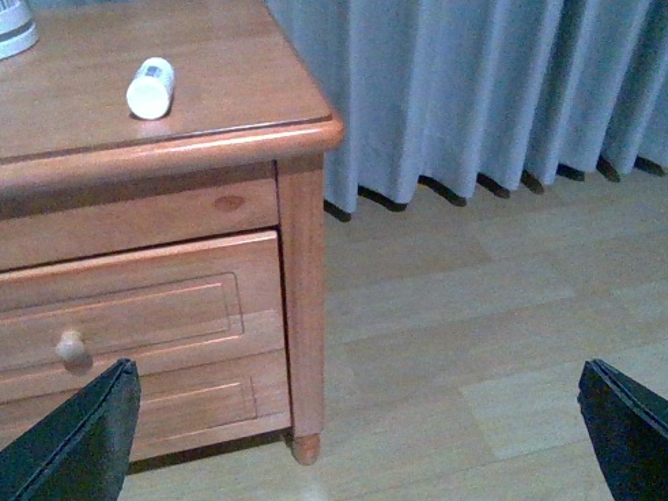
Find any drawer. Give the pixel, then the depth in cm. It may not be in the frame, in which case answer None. column 67, row 320, 45 centimeters
